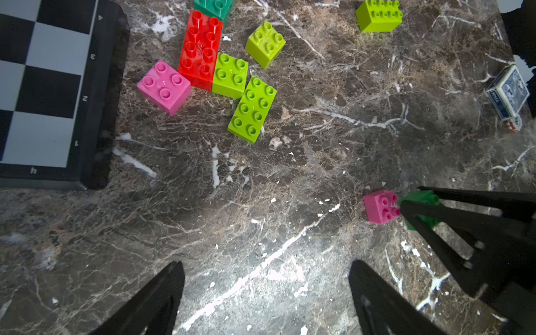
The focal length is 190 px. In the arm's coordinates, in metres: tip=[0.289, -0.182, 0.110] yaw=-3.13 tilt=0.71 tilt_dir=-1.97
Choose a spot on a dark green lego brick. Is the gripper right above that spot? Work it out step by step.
Dark green lego brick: at (425, 197)
Spot straight below the gripper: (231, 234)
Error right in the picture: about 0.190 m
Error up in the picture: about 0.034 m
Picture right, in the arm's axes = (cos(yaw), sin(yaw)) = (cos(-3.13), sin(-3.13)) = (-1.000, -0.012)
Picture up, in the arm's axes = (-sin(yaw), cos(yaw)) = (0.012, -1.000)
Move = error right * picture right + error up * picture up = 0.190 * (-1.000, -0.012) + 0.034 * (0.012, -1.000) = (-0.190, -0.036) m
New position = tip + move = (0.289, -0.182) + (-0.190, -0.036) = (0.099, -0.218) m
Distance to move = sqrt((-0.190)^2 + (-0.036)^2) = 0.193 m
Lined up (within 0.02 m)? 0.193 >= 0.02, so no
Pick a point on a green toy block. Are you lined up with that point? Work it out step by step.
Green toy block: at (248, 119)
Spot straight below the gripper: (231, 234)
Error right in the picture: about 0.013 m
Error up in the picture: about 0.109 m
Picture right, in the arm's axes = (cos(yaw), sin(yaw)) = (cos(-3.13), sin(-3.13)) = (-1.000, -0.012)
Picture up, in the arm's axes = (-sin(yaw), cos(yaw)) = (0.012, -1.000)
Move = error right * picture right + error up * picture up = 0.013 * (-1.000, -0.012) + 0.109 * (0.012, -1.000) = (-0.012, -0.109) m
New position = tip + move = (0.289, -0.182) + (-0.012, -0.109) = (0.277, -0.291) m
Distance to move = sqrt((-0.012)^2 + (-0.109)^2) = 0.110 m
Lined up (within 0.02 m)? 0.110 >= 0.02, so no
